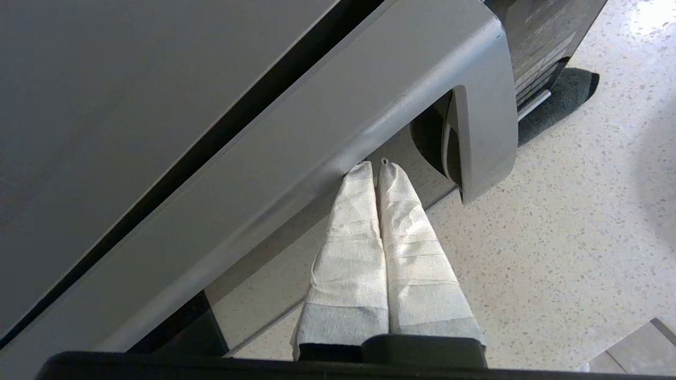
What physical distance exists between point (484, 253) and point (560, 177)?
0.102m

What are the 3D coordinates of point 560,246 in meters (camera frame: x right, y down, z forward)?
(0.207, 0.053, 0.319)

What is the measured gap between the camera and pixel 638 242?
0.979ft

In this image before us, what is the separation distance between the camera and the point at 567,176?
323mm

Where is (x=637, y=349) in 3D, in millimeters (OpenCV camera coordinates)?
(256, 137, 291)

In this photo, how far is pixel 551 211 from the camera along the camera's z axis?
32.4 cm

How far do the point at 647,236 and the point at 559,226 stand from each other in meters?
0.067

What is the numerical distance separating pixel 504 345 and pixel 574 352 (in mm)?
58

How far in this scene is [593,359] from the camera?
0.985ft

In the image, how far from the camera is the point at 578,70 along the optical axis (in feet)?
1.066

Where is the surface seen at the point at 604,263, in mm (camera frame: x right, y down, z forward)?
(239, 66, 305)

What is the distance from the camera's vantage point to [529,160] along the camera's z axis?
0.337 meters

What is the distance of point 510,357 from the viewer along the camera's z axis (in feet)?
1.057

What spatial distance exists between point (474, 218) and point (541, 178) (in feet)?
0.240

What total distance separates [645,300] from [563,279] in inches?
2.42

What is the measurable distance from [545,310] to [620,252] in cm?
8.3

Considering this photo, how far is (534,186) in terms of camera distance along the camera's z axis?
0.332m

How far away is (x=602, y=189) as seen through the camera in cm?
31.2
